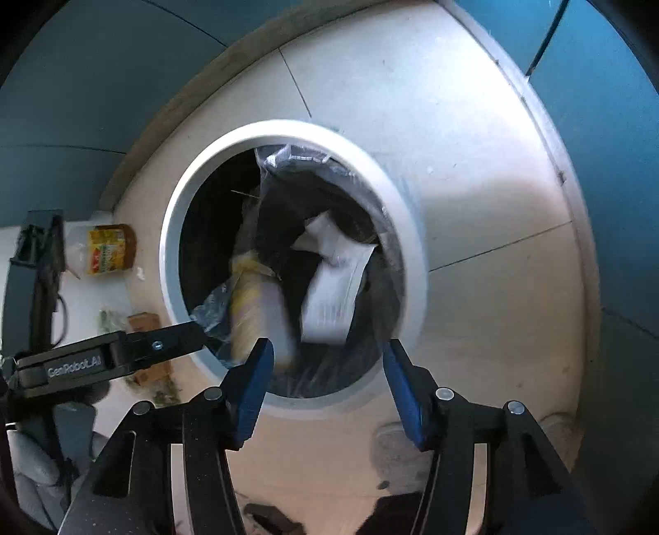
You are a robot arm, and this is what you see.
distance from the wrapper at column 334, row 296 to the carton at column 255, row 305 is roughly 7.5 centimeters
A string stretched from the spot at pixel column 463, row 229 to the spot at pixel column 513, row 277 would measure 10.8 centimeters.
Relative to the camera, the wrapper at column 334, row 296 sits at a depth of 21.4 centimeters.
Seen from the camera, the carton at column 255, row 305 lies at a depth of 23.1 centimeters.
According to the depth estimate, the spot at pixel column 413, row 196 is 34.8 centimeters from the camera.
